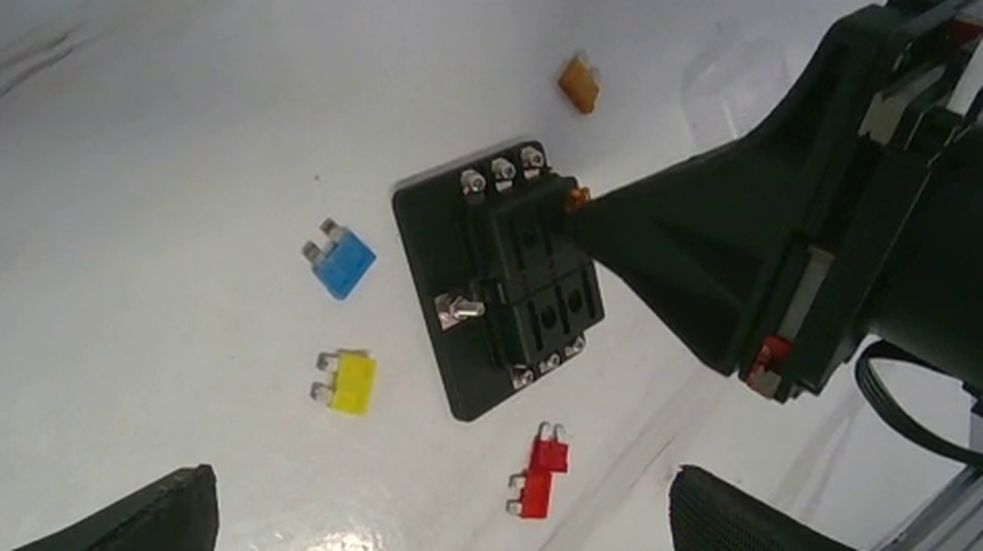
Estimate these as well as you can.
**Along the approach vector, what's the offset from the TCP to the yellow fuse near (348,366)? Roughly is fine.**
About 0.09 m along the axis.

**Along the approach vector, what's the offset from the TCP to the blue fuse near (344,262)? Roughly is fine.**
About 0.11 m along the axis.

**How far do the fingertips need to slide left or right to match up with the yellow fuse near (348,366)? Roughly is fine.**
Something like 0.02 m left.

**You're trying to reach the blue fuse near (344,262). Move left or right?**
The answer is left.

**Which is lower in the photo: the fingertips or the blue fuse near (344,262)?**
In the photo, the fingertips appear lower than the blue fuse near (344,262).

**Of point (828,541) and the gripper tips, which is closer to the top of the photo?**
The gripper tips are closer to the top edge than point (828,541).

